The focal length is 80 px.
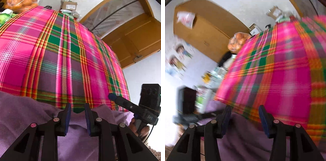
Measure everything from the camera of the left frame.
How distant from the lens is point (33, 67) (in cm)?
13.0

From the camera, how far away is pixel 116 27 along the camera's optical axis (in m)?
1.377

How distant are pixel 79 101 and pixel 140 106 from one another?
18.6cm

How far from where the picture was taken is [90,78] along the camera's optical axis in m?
0.232

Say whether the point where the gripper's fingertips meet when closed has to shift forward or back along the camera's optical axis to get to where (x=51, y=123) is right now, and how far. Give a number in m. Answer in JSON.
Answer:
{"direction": "back", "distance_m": 0.064}

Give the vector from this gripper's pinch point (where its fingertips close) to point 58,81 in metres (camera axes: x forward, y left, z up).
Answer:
(0.029, 0.043, 0.040)

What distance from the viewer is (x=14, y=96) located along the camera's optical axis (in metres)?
0.082

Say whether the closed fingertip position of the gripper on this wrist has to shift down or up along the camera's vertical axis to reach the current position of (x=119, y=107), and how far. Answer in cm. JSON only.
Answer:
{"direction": "down", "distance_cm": 7.6}

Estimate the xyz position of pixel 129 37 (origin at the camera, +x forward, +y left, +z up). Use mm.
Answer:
(1101, -947, 850)

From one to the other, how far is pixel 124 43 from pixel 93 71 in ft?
4.623

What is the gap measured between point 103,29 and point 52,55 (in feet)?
6.107

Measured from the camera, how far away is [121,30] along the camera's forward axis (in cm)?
127.0

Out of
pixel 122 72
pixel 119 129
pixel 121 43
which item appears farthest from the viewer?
pixel 121 43

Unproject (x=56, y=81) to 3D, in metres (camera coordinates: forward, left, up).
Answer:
(0.154, 0.050, -0.002)

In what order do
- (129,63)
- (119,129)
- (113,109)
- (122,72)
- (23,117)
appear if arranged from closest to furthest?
(119,129) → (23,117) → (113,109) → (122,72) → (129,63)

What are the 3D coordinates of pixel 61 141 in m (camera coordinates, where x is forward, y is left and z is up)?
(0.099, 0.033, -0.105)

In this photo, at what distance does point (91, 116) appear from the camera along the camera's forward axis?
83mm

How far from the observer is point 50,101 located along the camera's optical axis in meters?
0.129

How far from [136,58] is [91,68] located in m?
1.141

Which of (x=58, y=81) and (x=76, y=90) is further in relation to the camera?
(x=76, y=90)

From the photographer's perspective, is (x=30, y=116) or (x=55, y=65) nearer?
(x=30, y=116)

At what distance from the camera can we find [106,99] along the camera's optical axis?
0.248 m

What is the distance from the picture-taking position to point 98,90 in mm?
237

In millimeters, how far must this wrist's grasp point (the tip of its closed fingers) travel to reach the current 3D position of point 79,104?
43

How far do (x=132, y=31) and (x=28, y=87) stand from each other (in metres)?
1.788

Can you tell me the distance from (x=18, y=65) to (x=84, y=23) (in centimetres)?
168.8
